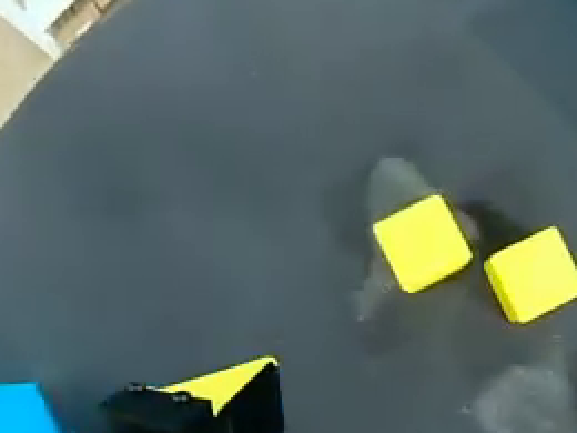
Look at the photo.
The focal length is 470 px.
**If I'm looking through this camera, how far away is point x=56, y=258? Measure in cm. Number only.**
26.2

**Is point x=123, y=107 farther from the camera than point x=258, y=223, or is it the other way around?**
point x=123, y=107

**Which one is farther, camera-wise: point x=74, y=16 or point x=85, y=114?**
point x=74, y=16

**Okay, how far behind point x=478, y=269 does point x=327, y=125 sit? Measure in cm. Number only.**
3.5

